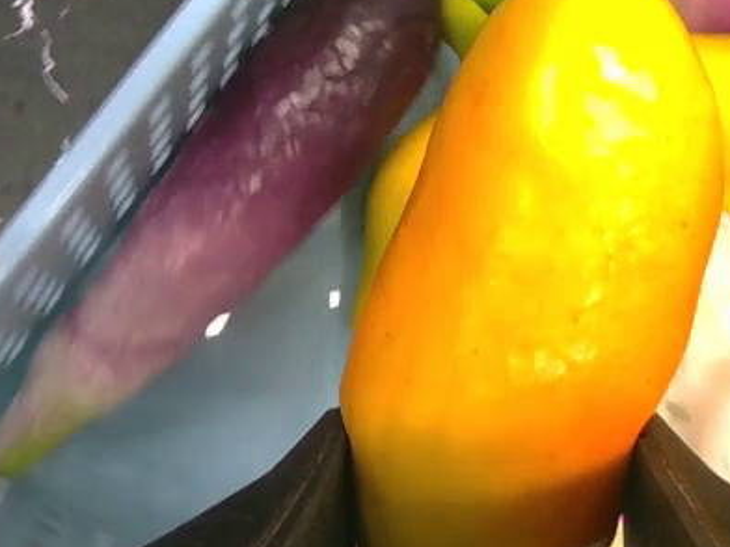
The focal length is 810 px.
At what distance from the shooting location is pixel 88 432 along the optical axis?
0.780 feet

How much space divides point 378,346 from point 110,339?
0.365 feet

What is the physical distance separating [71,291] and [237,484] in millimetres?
73

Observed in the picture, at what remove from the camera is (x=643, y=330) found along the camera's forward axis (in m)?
0.104

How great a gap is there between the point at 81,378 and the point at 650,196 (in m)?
0.155

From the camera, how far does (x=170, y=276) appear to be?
0.208 metres

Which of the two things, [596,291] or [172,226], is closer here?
[596,291]

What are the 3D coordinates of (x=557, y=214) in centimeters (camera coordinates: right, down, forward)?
(2.3, -0.7, 9.6)

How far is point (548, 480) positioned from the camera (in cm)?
11.2

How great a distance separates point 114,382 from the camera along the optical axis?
0.685 feet

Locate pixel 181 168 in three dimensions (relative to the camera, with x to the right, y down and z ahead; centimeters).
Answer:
(-4.4, -2.6, 21.3)

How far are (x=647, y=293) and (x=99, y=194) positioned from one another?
0.122 metres

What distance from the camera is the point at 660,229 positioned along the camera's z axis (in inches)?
3.87

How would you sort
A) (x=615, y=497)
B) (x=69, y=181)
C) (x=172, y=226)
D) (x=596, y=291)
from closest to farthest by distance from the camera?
1. (x=596, y=291)
2. (x=615, y=497)
3. (x=69, y=181)
4. (x=172, y=226)

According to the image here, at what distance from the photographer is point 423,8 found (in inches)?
9.00

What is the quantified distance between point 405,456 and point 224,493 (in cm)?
14.5

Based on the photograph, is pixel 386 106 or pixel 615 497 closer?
pixel 615 497

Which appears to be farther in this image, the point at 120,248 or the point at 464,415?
the point at 120,248

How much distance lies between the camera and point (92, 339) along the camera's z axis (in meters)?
0.207

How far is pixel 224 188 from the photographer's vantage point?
8.28 inches

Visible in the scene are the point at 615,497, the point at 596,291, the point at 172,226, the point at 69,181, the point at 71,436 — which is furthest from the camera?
the point at 71,436

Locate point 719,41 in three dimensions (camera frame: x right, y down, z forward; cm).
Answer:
(9.3, -6.1, 20.2)
